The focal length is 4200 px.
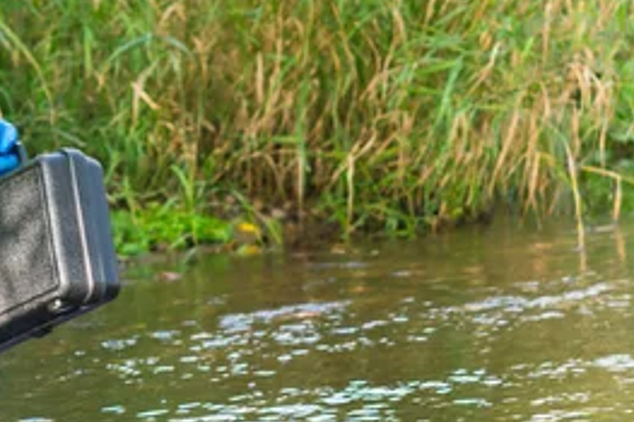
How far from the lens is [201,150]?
13.9m

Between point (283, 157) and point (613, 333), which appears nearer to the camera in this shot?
point (613, 333)

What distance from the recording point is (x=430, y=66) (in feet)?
42.2

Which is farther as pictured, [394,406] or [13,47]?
[13,47]

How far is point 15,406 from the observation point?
8978mm

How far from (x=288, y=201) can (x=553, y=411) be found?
6.20m

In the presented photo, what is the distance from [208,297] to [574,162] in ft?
6.17

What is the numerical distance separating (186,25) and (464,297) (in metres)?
2.87

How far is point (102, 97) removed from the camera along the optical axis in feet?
44.9

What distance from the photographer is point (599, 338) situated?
30.6 feet

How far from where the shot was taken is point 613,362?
8739mm

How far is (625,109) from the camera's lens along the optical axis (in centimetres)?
1396

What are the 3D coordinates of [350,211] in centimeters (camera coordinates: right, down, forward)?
(11, 0, 1324)

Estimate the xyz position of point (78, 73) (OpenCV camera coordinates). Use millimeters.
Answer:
(-780, -450, 13720)

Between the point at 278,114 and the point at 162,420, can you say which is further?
the point at 278,114

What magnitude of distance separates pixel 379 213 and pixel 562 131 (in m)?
0.71

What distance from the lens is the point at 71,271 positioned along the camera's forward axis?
653 cm

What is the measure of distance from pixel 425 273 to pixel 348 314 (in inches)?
47.4

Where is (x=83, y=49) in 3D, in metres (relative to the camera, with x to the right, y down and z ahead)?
(-0.75, -0.52, 13.43)

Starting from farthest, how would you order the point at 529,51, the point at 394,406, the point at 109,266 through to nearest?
the point at 529,51
the point at 394,406
the point at 109,266

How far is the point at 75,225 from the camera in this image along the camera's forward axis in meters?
6.59

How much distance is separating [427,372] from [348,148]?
4.52m

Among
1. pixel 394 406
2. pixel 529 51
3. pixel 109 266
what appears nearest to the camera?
pixel 109 266
